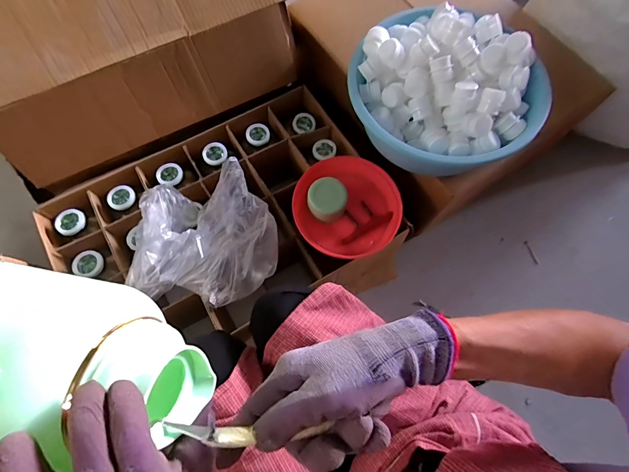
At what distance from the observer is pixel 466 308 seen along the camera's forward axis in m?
0.908

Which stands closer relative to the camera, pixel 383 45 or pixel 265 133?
pixel 383 45

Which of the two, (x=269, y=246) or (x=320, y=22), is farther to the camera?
(x=320, y=22)

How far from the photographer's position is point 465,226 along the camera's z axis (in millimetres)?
1108

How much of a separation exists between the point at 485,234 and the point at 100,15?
3.646 ft

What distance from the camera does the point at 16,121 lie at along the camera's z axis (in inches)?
27.36

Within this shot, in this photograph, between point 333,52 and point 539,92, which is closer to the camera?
point 539,92

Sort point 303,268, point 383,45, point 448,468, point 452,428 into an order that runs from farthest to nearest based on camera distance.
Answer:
point 303,268
point 383,45
point 452,428
point 448,468

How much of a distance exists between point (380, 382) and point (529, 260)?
1.096 meters

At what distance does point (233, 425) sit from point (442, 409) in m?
0.344

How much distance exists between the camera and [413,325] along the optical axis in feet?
0.822

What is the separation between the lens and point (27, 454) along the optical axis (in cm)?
18.0

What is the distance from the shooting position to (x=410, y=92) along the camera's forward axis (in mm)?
644

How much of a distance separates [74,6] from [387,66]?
0.526m

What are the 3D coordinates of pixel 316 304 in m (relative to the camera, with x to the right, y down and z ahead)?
(0.003, 0.092, 0.454)

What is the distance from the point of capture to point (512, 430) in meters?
0.447

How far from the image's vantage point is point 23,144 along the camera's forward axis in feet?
2.358

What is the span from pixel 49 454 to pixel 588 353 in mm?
379

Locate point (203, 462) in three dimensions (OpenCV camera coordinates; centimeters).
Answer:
(-8.0, 16.4, 25.0)

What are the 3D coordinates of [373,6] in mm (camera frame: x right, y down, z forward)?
(188, -725, 1027)

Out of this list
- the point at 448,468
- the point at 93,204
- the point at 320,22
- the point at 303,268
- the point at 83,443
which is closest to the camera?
the point at 83,443

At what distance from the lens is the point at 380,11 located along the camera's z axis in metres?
1.021

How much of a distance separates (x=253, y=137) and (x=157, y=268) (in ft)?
1.393
